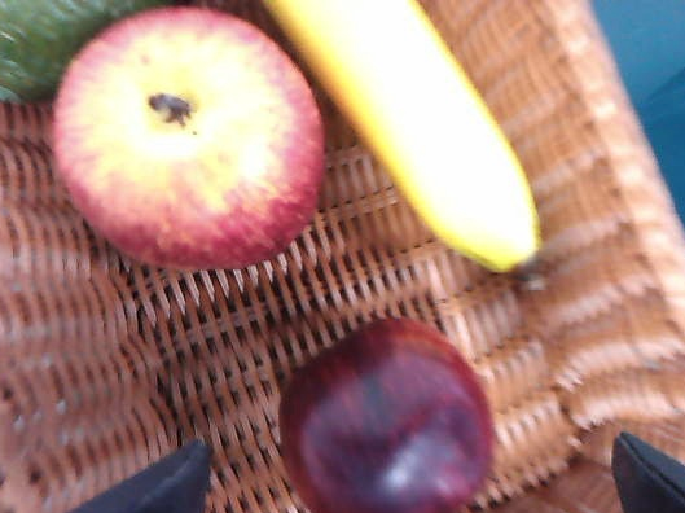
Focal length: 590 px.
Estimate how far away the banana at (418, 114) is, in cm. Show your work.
Real size ≈ 3.8 cm
Opposite edges: (370, 150), (468, 78)
Size in pixels = √((468 − 370)² + (150 − 78)²) = 122 px
Depth = focal length × real size / size in pixels = 590 × 3.8 / 122 = 18.4 cm
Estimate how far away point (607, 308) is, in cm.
18.5
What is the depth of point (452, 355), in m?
0.161
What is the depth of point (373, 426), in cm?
14.4
